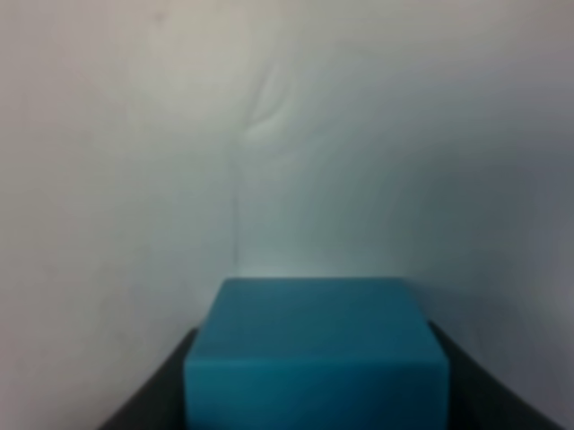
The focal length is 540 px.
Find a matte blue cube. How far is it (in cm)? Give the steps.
Pixel: (293, 354)
Endpoints: (188, 354), (443, 354)
Apparent span = 443 - 188 = 255 px
Real span ≈ 4.3 cm
Distance from the camera = focal length × real span / apparent span = 540 × 4.3 / 255 = 9.1 cm
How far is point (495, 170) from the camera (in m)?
0.110
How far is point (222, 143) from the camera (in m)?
0.110
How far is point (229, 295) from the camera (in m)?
0.111
